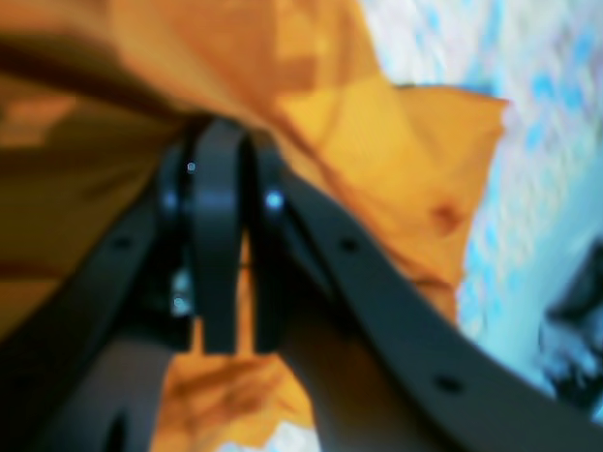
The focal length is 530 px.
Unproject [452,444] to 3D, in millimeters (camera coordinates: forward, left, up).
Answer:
(54, -14, -21)

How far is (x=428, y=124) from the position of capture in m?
0.217

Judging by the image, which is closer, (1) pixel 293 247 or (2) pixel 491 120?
(1) pixel 293 247

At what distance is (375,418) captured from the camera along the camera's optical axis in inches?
2.66

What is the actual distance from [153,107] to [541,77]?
0.217 metres

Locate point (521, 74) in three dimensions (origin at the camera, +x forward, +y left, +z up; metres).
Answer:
(0.264, -0.102, 0.072)

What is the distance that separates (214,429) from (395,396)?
0.218 meters

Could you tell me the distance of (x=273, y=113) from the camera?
160 millimetres

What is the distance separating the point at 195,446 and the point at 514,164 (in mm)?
222

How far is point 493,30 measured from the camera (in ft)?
0.766

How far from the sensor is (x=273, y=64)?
0.153m

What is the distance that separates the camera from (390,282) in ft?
0.253

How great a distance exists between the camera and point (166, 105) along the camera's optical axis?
0.134 meters

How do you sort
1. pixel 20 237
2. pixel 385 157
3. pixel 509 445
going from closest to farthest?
pixel 509 445, pixel 20 237, pixel 385 157

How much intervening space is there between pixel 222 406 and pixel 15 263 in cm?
14.5

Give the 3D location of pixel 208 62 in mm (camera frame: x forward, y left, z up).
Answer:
(139, 25, 44)

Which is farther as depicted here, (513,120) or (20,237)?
(513,120)

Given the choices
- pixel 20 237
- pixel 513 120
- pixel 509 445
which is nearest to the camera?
pixel 509 445

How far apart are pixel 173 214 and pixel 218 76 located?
0.064m

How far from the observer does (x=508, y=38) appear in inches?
9.56

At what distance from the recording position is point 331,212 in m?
0.092
